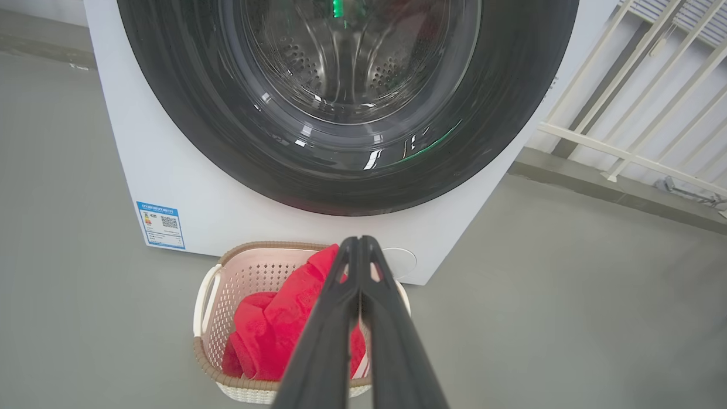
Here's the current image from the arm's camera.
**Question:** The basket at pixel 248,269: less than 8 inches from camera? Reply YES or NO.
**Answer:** NO

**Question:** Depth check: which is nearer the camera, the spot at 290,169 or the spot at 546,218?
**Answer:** spot at 290,169

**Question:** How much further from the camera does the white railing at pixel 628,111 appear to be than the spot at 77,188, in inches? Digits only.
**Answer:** 25.5

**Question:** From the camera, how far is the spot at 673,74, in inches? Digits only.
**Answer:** 45.0

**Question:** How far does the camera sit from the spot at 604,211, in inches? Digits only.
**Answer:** 51.7

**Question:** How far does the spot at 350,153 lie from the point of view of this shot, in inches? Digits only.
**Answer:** 16.7

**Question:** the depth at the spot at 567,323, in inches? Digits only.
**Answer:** 28.3

